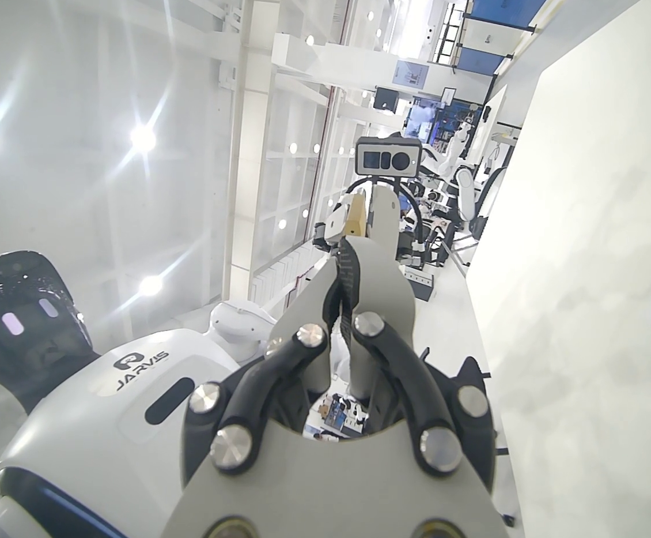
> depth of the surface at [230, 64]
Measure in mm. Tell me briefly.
The camera sees the surface at [230, 64] at a depth of 3386 millimeters.
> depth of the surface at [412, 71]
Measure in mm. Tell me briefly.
The camera sees the surface at [412, 71] at a depth of 4457 millimeters.
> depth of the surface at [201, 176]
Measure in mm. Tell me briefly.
The camera sees the surface at [201, 176] at a depth of 3682 millimeters.
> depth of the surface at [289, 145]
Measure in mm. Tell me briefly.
The camera sees the surface at [289, 145] at a depth of 4896 millimeters.
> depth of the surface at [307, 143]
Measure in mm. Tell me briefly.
The camera sees the surface at [307, 143] at a depth of 5328 millimeters.
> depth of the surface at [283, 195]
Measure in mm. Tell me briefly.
The camera sees the surface at [283, 195] at a depth of 5244 millimeters.
